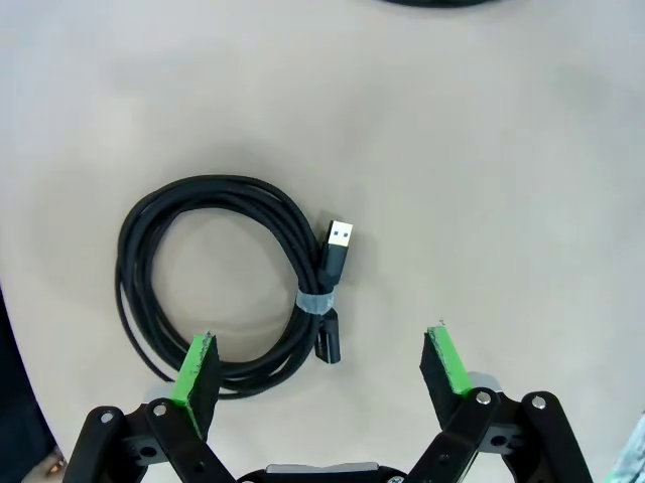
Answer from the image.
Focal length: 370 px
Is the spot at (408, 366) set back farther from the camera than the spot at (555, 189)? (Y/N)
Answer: Y
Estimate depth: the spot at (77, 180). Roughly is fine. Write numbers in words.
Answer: twenty-one centimetres
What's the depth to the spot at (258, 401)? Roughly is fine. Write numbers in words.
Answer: twenty-four centimetres
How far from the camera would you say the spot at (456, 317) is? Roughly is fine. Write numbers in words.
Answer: twenty-one centimetres
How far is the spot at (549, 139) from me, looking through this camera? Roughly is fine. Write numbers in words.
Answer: eighteen centimetres
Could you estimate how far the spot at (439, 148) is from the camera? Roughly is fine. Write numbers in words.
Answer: nineteen centimetres
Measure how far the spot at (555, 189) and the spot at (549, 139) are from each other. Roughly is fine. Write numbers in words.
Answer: three centimetres
